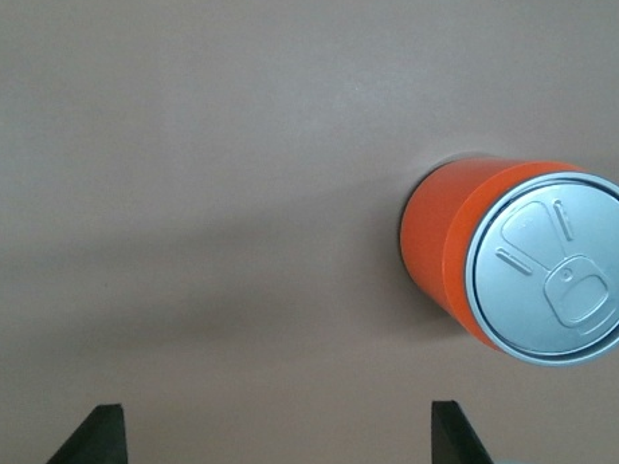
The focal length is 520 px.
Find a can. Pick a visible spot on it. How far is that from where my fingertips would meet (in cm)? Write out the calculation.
Where the fingertips would meet: at (279, 409), depth: about 16.4 cm
Can: at (535, 251), depth: about 43.1 cm
Ahead = object depth - fingertip depth = 43.1 - 16.4 = 26.7 cm
Right of the fingertips: about 19.5 cm
Down from the fingertips: about -3.4 cm
Straight-line distance = sqrt(ahead^2 + right^2 + down^2) = sqrt(26.7^2 + 19.5^2 + (-3.4)^2) = 33.2 cm
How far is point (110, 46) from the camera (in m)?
0.574
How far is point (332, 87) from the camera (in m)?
0.596
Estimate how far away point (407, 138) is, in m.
0.610
